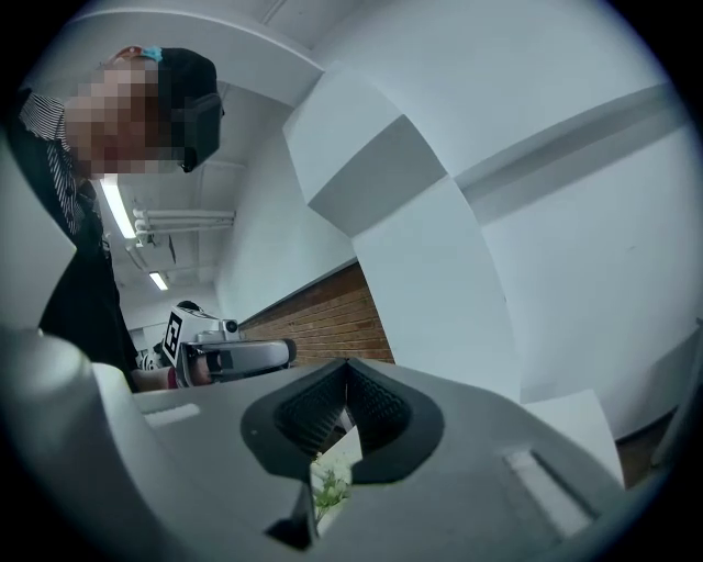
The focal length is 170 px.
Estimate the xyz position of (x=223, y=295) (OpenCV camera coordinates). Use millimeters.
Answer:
(-2729, 297, 3152)

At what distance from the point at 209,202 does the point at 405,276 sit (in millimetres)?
2665

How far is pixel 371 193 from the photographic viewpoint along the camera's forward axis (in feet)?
1.536

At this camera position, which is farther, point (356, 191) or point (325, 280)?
point (325, 280)

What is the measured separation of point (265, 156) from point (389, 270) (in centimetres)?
149.5

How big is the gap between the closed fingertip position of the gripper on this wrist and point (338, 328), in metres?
0.970

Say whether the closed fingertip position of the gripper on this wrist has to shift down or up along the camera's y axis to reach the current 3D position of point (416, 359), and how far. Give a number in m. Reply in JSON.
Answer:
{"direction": "down", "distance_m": 0.216}

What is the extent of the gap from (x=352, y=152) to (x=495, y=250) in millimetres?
555

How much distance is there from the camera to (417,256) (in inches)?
18.61

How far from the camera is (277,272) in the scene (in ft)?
3.943

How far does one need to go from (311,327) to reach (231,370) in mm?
1167

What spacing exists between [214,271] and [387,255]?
15.486 ft

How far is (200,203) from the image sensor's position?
66.43 inches

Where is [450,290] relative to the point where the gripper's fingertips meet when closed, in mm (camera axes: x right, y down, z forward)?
(297, -30, 317)

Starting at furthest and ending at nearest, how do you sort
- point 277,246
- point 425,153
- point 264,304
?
1. point 264,304
2. point 277,246
3. point 425,153

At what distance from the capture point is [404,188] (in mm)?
432

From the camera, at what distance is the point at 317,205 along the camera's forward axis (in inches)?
20.88

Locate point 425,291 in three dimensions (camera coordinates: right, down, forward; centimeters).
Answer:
(23.5, 2.8, 47.3)

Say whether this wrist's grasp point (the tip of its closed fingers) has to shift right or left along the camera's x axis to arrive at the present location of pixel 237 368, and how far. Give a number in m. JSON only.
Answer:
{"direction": "left", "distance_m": 0.103}

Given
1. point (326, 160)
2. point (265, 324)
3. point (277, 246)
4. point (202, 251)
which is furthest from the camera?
point (202, 251)

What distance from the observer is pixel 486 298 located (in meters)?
0.362

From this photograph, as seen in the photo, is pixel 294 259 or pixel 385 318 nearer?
pixel 385 318

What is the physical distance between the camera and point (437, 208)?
0.409 m

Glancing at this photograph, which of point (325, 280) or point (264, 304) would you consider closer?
point (325, 280)

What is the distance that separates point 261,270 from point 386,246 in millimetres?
1246

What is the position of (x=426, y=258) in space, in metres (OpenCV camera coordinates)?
(0.231, -0.070, 0.457)

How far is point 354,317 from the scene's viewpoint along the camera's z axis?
941mm
